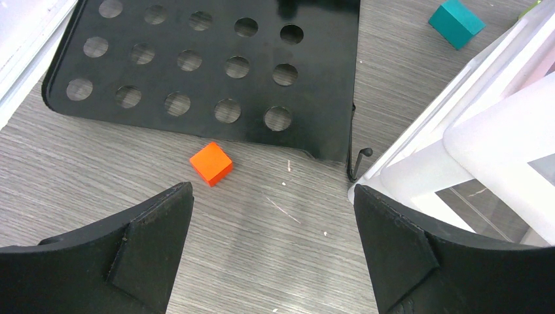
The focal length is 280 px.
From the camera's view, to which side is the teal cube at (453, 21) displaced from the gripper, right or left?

right

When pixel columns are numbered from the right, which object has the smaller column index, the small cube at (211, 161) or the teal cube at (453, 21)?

the teal cube

